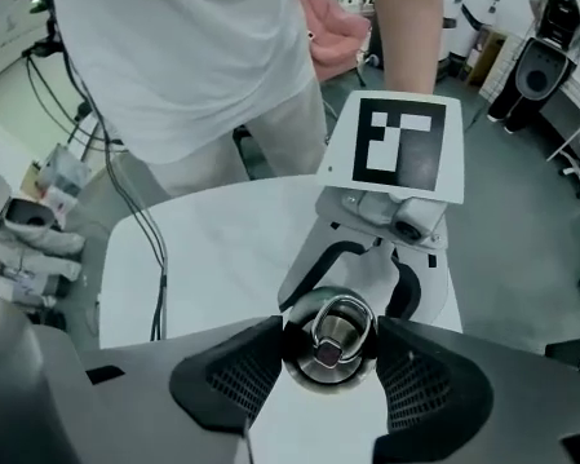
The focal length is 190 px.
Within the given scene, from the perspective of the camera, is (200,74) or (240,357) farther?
(200,74)

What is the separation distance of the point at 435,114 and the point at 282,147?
0.389m

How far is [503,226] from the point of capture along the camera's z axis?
80.0cm

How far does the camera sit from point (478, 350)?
41 millimetres

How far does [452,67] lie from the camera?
138.2cm

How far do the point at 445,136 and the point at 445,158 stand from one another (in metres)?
0.012

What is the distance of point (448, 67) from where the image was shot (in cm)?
140.7

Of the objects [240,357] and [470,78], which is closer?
[240,357]

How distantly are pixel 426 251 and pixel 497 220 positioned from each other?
1416mm

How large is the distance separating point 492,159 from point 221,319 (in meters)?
1.885

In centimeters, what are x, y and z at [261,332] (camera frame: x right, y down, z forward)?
(-1.4, 4.4, 8.3)

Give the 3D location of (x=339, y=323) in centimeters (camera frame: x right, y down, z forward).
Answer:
(2.4, 4.7, 9.2)

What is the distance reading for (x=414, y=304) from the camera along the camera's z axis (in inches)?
4.59

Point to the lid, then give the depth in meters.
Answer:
(336, 335), 0.090 meters

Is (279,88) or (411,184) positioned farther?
(279,88)

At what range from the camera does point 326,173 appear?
119 millimetres

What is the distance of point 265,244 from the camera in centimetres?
27.2

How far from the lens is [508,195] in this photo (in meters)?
0.840
